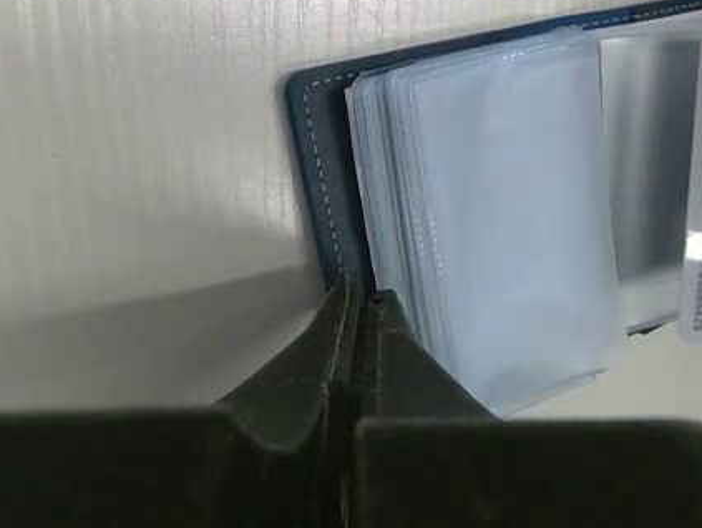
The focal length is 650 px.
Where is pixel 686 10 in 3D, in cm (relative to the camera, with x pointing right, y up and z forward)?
(10.0, 7.6, 18.2)

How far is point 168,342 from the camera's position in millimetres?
146

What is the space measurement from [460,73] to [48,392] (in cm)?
11.0

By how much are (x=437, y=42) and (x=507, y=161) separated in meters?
0.034

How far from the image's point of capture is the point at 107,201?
13.2 centimetres

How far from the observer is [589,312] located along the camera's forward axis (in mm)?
177

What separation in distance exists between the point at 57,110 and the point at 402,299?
83 mm

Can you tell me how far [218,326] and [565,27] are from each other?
117 mm

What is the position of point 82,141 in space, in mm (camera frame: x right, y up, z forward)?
(-51, 23, 126)

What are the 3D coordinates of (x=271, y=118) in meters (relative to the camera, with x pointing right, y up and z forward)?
(-0.017, 0.032, 0.141)

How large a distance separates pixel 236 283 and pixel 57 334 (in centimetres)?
3.7

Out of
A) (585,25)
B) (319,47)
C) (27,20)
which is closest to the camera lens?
(27,20)

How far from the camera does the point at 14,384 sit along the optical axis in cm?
13.4

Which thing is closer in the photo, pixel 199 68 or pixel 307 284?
pixel 199 68

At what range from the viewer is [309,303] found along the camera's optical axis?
6.23 inches

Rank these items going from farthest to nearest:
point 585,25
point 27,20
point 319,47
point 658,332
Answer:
point 658,332
point 585,25
point 319,47
point 27,20

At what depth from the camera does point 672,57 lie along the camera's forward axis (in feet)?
0.540

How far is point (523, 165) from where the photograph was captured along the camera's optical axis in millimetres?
156

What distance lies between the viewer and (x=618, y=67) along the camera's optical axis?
164 millimetres

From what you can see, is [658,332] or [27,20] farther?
[658,332]

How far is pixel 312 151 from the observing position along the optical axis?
145 millimetres

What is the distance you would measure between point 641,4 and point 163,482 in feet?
0.631
